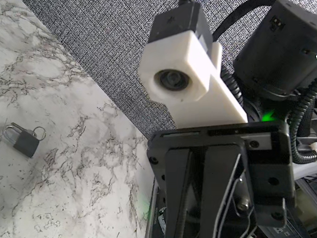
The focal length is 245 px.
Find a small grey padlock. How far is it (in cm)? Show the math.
Location: (22, 141)
Endpoints: (5, 126), (37, 147)
Apparent size = √((37 − 5)² + (147 − 126)²) = 38 px
True size ≈ 5.3 cm
Distance from the camera = focal length × true size / apparent size = 245 × 5.3 / 38 = 34.2 cm
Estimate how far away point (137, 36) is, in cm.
66.2
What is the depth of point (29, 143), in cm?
35.0
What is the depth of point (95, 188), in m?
0.413
